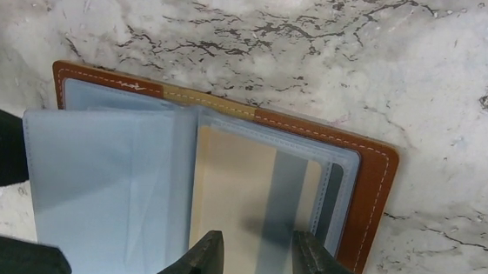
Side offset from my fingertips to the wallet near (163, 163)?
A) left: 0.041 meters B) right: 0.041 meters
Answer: A
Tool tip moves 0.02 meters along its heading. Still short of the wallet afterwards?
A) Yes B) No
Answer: A
